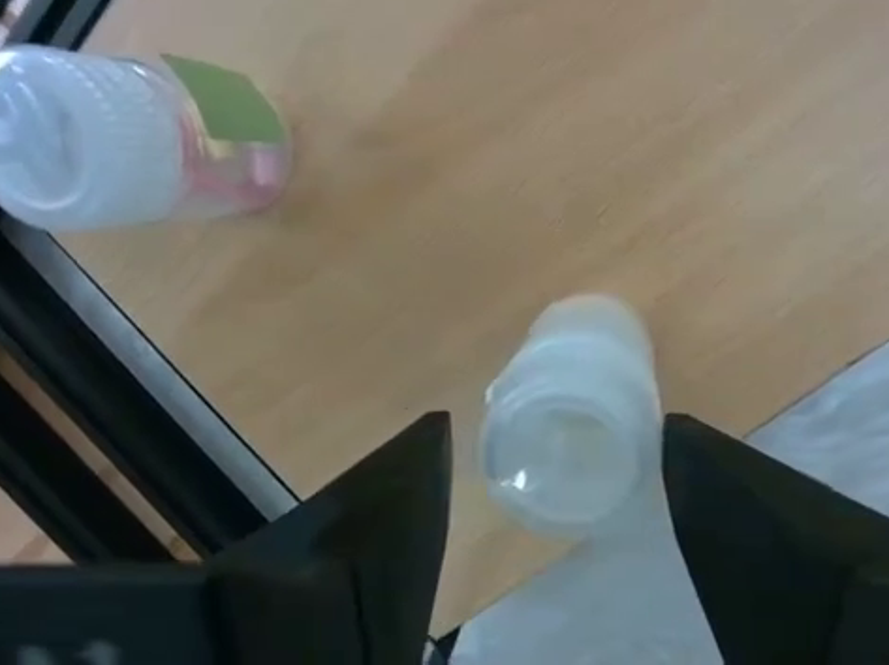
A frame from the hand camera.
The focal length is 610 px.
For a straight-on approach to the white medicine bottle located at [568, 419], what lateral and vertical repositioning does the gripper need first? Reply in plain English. Roughly 1 mm right and 4 mm up.
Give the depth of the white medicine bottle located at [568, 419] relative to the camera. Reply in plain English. Its depth is about 107 mm.
